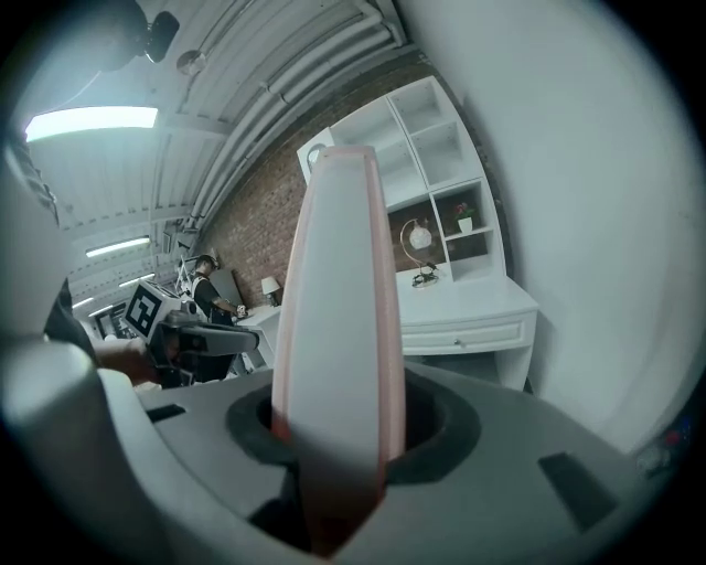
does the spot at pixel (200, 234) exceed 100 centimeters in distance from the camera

Yes

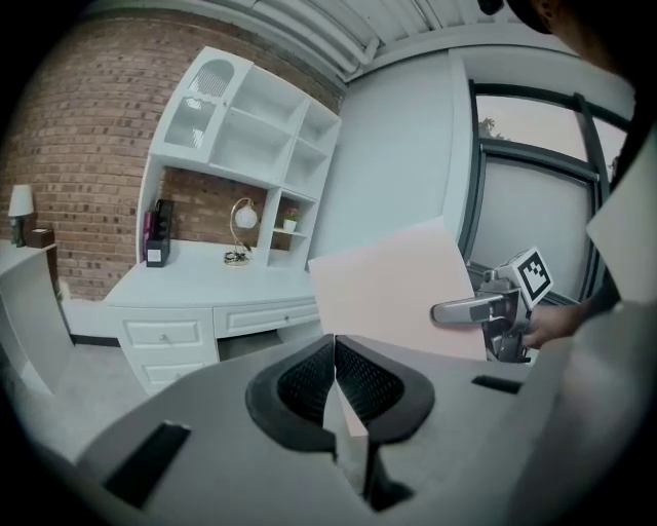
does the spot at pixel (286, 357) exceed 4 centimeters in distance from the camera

Yes

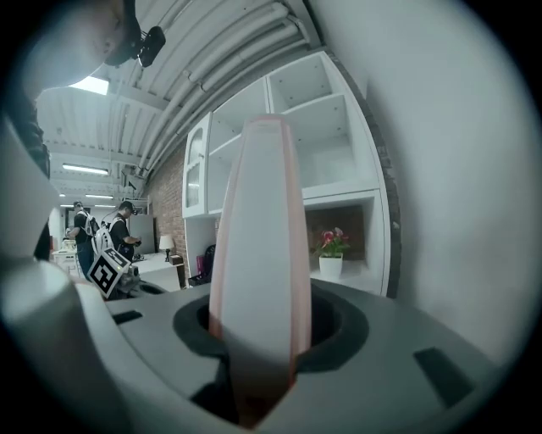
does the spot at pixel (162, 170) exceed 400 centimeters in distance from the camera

No

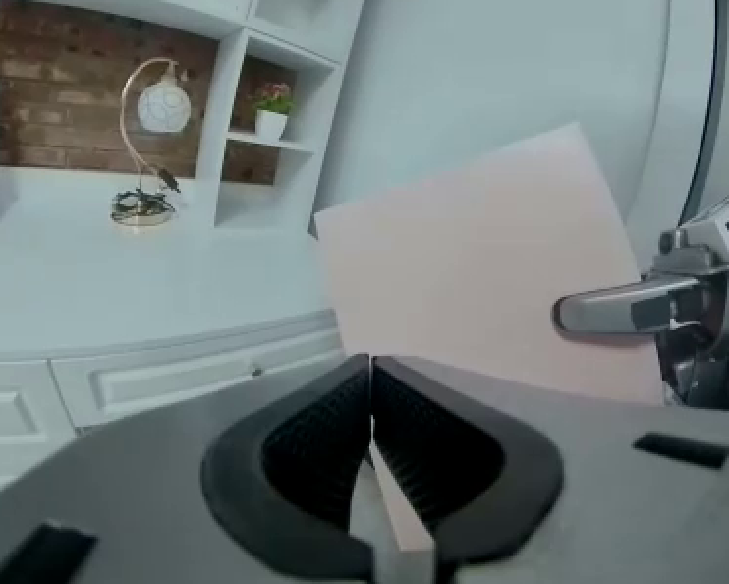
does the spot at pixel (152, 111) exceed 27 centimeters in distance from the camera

Yes

